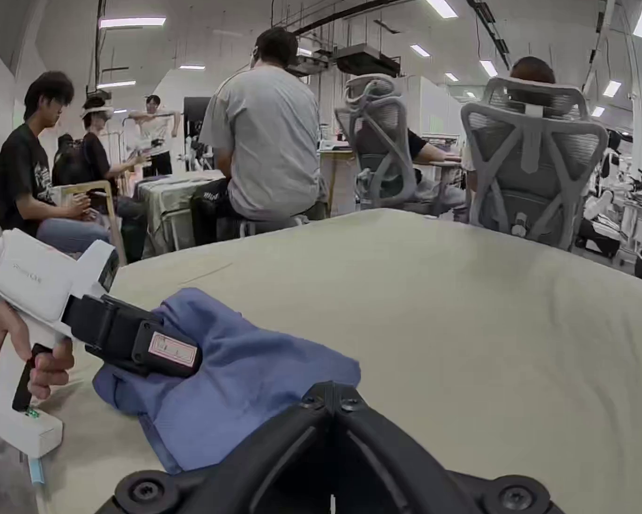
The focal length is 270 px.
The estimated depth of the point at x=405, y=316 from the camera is 35.0 centimetres.
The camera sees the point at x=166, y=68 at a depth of 502.9 centimetres.
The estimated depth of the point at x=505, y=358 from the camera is 25.0 centimetres.
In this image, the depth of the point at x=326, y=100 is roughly 660.7 centimetres.
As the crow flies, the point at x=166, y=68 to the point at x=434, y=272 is 792.5 centimetres.
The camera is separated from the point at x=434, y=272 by 48.7 centimetres.
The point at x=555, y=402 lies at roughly 17.3 centimetres from the camera.
